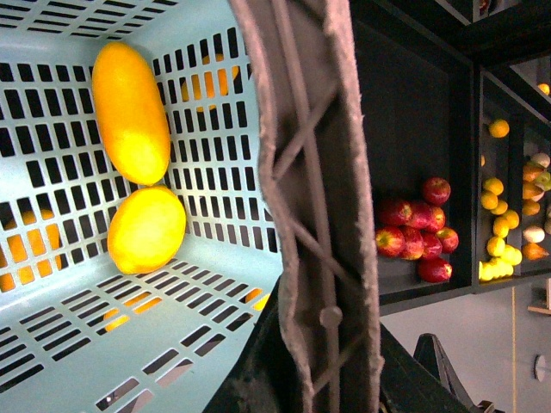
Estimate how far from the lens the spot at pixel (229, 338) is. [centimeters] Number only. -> 22
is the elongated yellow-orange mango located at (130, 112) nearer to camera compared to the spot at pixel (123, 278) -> yes
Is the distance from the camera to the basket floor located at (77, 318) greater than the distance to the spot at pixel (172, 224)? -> no
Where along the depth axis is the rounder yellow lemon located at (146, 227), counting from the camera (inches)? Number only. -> 11
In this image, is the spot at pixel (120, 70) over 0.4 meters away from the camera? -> no
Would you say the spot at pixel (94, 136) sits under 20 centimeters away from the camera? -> no
